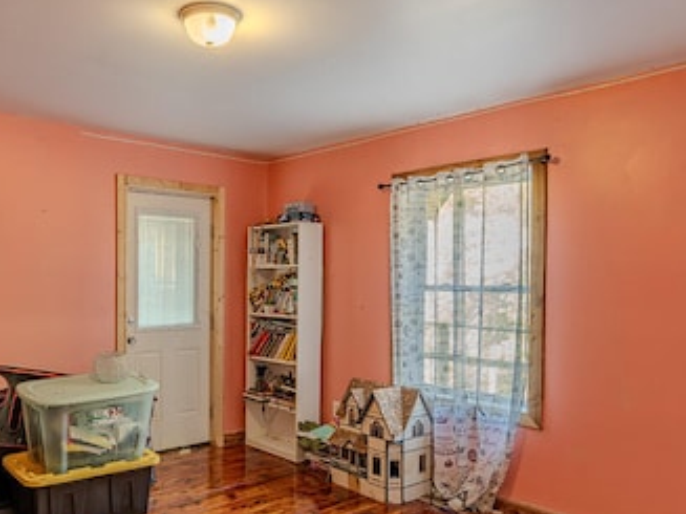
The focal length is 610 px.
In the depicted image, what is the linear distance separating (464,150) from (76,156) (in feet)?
8.44

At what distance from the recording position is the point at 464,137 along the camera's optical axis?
13.2 ft

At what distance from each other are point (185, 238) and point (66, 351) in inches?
51.4

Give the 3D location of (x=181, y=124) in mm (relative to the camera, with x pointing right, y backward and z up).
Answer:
(-1109, -4019, 892)

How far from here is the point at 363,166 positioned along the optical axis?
4592mm

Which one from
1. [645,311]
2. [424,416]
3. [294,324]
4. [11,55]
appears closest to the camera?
[11,55]

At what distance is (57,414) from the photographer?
2889mm

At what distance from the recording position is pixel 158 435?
446cm

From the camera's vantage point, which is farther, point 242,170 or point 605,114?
point 242,170

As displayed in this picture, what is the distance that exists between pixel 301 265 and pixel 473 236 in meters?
1.33

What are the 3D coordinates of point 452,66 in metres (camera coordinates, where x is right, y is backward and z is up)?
(0.49, -3.13, 0.92)

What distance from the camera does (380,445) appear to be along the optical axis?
3.80m

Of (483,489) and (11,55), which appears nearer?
(11,55)

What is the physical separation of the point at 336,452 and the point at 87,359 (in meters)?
1.86

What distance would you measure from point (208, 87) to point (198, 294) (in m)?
1.99

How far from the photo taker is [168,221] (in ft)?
15.1

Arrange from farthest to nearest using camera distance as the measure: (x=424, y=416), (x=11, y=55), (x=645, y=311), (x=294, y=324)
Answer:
1. (x=294, y=324)
2. (x=424, y=416)
3. (x=645, y=311)
4. (x=11, y=55)

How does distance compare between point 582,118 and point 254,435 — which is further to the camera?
point 254,435

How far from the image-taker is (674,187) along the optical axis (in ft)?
10.7

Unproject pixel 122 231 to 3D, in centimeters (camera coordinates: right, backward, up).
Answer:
(-161, -420, 18)

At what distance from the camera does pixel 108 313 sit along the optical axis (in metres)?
4.13

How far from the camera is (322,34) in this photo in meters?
2.65

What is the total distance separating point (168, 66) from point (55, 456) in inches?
81.6
